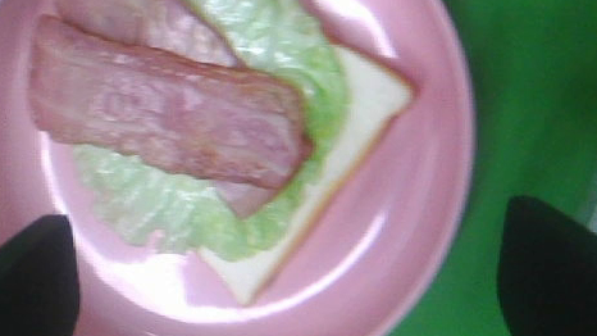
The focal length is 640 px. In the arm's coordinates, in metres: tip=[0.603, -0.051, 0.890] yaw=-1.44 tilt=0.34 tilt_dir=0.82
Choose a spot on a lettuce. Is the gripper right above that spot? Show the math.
Lettuce: at (261, 18)
Where the gripper would land: (343, 134)
Gap right in the picture ≈ -0.032 m
Gap up in the picture ≈ 0.045 m
Picture right, in the arm's axes = (cos(yaw), sin(yaw)) = (cos(-1.44), sin(-1.44)) = (0.130, -0.991)
Picture up, in the arm's axes = (-sin(yaw), cos(yaw)) = (0.991, 0.130)
Move = gap right × picture right + gap up × picture up = -0.032 × (0.130, -0.991) + 0.045 × (0.991, 0.130) = (0.040, 0.038) m
New position = tip + move = (0.603, -0.051) + (0.040, 0.038) = (0.643, -0.013) m
Distance to move = √(0.040² + 0.038²) = 0.055 m
Lined up (within 0.02 m)? 0.055 ≥ 0.02, so no
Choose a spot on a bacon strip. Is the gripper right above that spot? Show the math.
Bacon strip: at (196, 118)
Where the gripper would land: (343, 134)
Gap right in the picture ≈ -0.057 m
Gap up in the picture ≈ 0.005 m
Picture right, in the arm's axes = (cos(yaw), sin(yaw)) = (cos(-1.44), sin(-1.44)) = (0.130, -0.991)
Picture up, in the arm's axes = (-sin(yaw), cos(yaw)) = (0.991, 0.130)
Move = gap right × picture right + gap up × picture up = -0.057 × (0.130, -0.991) + 0.005 × (0.991, 0.130) = (-0.002, 0.057) m
New position = tip + move = (0.603, -0.051) + (-0.002, 0.057) = (0.601, 0.006) m
Distance to move = √((-0.002)² + 0.057²) = 0.057 m
Lined up (within 0.02 m)? 0.057 ≥ 0.02, so no
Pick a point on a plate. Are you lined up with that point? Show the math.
Plate: at (163, 330)
Where the gripper would land: (343, 134)
Gap right in the picture ≈ -0.076 m
Gap up in the picture ≈ -0.088 m
Picture right, in the arm's axes = (cos(yaw), sin(yaw)) = (cos(-1.44), sin(-1.44)) = (0.130, -0.991)
Picture up, in the arm's axes = (-sin(yaw), cos(yaw)) = (0.991, 0.130)
Move = gap right × picture right + gap up × picture up = -0.076 × (0.130, -0.991) + (-0.088) × (0.991, 0.130) = (-0.097, 0.064) m
New position = tip + move = (0.603, -0.051) + (-0.097, 0.064) = (0.506, 0.013) m
Distance to move = √((-0.097)² + 0.064²) = 0.116 m
Lined up (within 0.02 m)? 0.116 ≥ 0.02, so no
